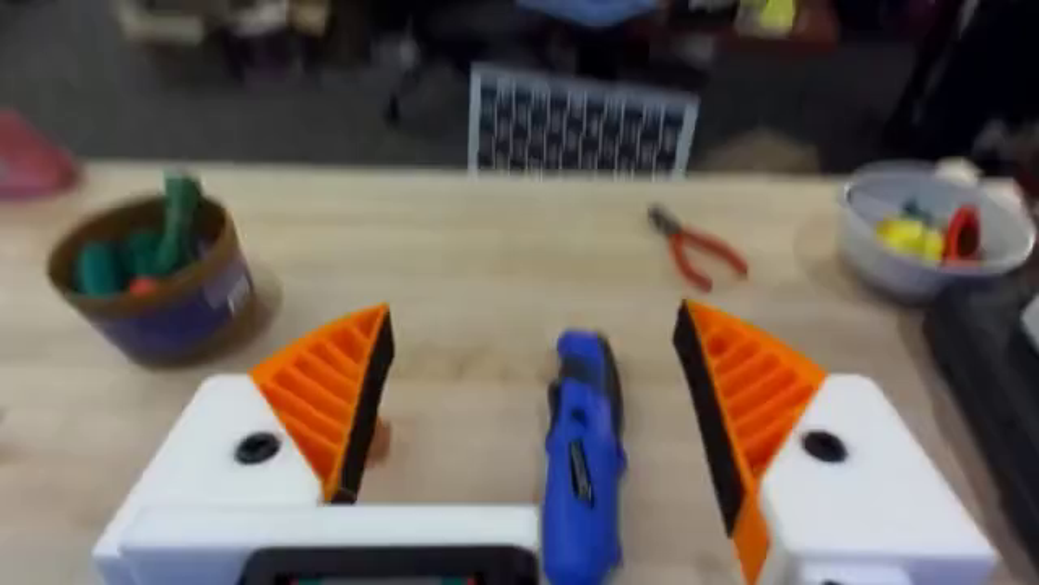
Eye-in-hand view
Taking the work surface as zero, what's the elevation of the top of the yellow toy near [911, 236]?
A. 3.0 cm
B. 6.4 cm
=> B.
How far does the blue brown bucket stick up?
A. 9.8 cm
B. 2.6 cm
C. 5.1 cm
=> A.
